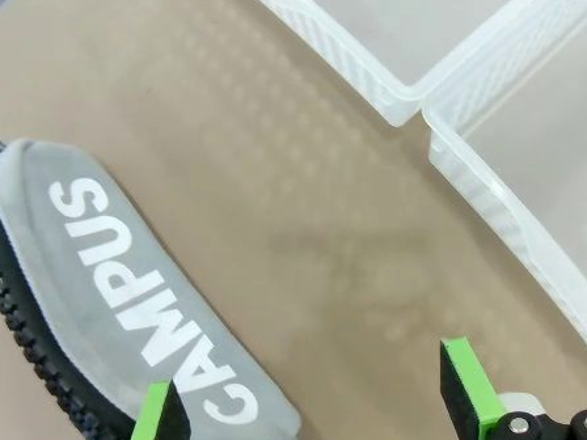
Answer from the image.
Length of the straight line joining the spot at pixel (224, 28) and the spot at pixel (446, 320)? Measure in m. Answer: 0.206
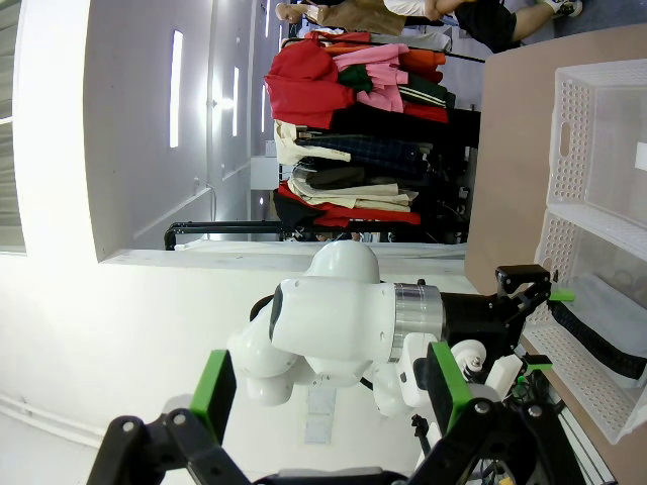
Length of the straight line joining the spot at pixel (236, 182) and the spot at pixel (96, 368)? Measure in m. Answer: 3.347
